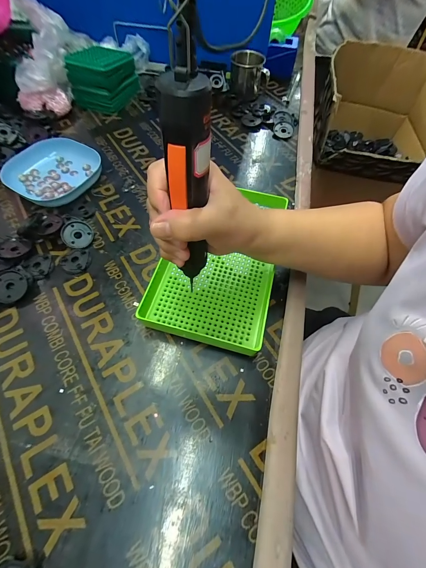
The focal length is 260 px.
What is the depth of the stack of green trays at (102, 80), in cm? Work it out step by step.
Edge pixels: (68, 79), (138, 79)
Actual span ≈ 15.3 cm
Span in the image = 138 − 68 = 70 px
Distance = focal length × actual span / span in the image = 260 × 15.3 / 70 = 56.8 cm
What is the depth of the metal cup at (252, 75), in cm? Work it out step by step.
Edge pixels: (248, 49), (248, 100)
Actual span ≈ 11.5 cm
Span in the image = 100 − 49 = 51 px
Distance = focal length × actual span / span in the image = 260 × 11.5 / 51 = 58.6 cm
